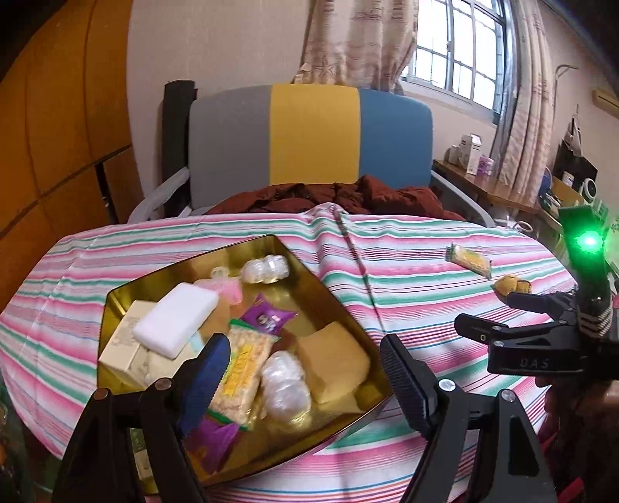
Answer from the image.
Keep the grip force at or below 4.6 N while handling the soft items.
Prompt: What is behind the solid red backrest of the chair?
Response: The chair's backrest isn't solid red; it has grey, yellow and blue panels.

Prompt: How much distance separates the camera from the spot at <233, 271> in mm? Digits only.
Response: 353

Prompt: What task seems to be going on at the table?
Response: Picking up or sorting small packaged items

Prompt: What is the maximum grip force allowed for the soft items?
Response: 4.6 N

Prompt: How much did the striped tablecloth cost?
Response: The photo can't show what the tablecloth cost.

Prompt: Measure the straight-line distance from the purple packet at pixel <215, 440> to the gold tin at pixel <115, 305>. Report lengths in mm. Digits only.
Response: 246

